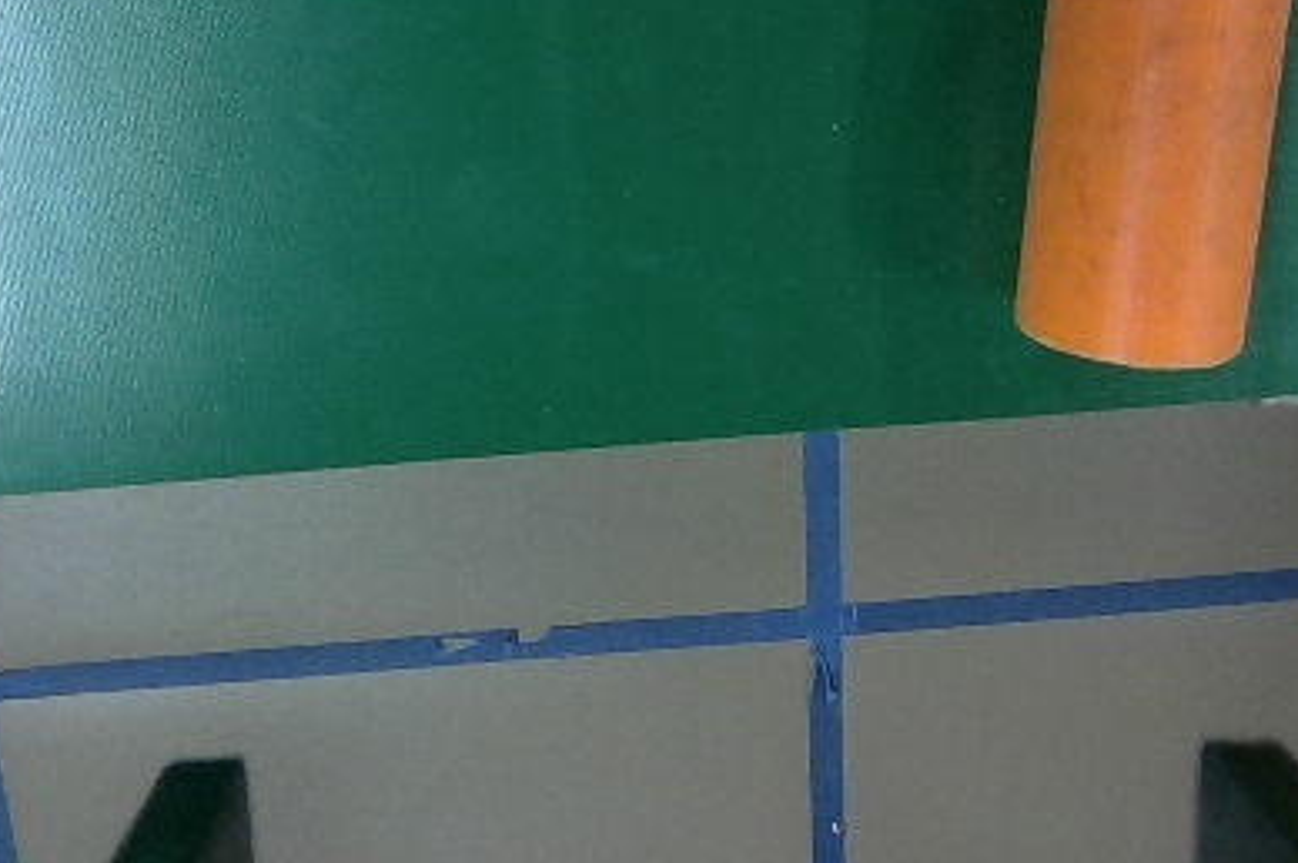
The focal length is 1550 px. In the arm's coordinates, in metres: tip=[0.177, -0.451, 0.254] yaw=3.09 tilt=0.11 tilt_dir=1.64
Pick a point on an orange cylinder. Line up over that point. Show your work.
Orange cylinder: pixel (1162, 71)
Going straight down, the gripper lands at: (643, 318)
Offset right in the image ≈ 0.101 m
Offset up in the image ≈ 0.056 m
Image right, in the arm's axes = (cos(yaw), sin(yaw)) = (cos(3.09), sin(3.09)) = (-0.999, 0.052)
Image up, in the arm's axes = (-sin(yaw), cos(yaw)) = (-0.052, -0.999)
Move = offset right * image right + offset up * image up = 0.101 * (-0.999, 0.052) + 0.056 * (-0.052, -0.999) = (-0.104, -0.051) m
Goal = tip + move = (0.177, -0.451) + (-0.104, -0.051) = (0.073, -0.502) m
Distance to move = sqrt((-0.104)^2 + (-0.051)^2) = 0.116 m
Lined up to begin with (within 0.02 m)? 0.116 >= 0.02, so no
